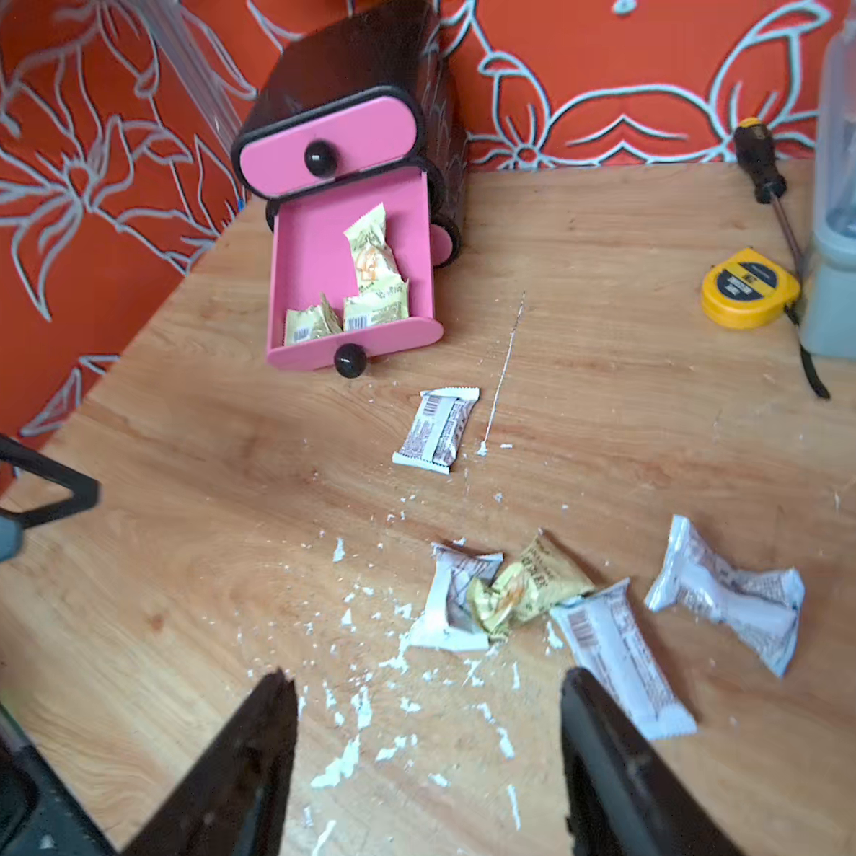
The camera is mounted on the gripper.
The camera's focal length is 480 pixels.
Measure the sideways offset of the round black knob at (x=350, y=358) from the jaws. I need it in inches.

Left: 2.9 inches

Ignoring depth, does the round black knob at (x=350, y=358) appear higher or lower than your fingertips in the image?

Higher

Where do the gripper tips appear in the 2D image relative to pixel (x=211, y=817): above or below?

Above

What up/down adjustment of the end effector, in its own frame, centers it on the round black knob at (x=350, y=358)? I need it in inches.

Down: 2.5 inches

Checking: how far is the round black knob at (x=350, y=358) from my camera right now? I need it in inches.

Approximately 17.7 inches

